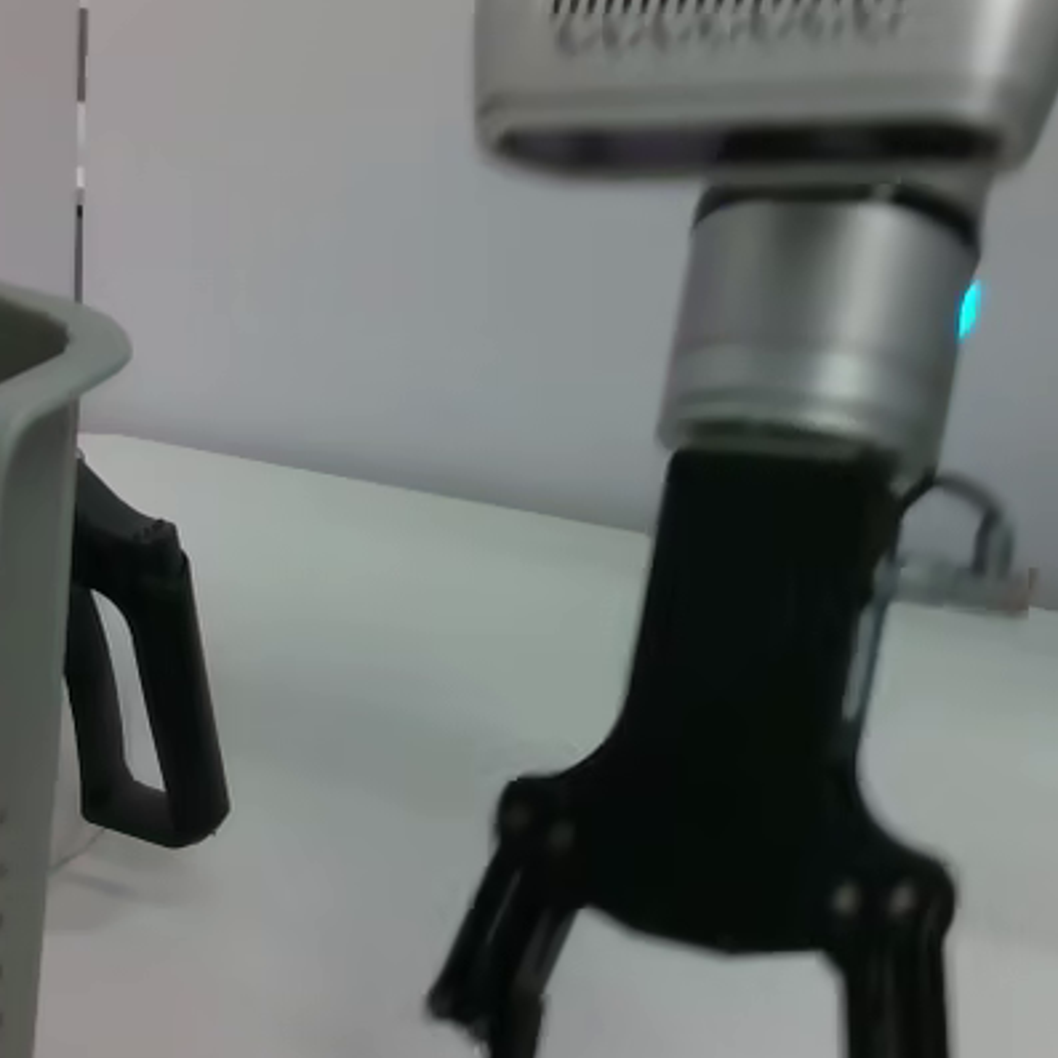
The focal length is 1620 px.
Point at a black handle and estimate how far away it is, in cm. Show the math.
Position in the image: (129, 558)
Edges: (116, 498), (161, 846)
Size in the image = √((161 - 116)² + (846 - 498)²) = 351 px
Actual size ≈ 9.8 cm
Depth = focal length × actual size / size in the image = 1620 × 9.8 / 351 = 45.2 cm
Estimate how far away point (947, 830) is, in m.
0.566
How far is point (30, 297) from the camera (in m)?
0.290
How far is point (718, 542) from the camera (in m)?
0.288
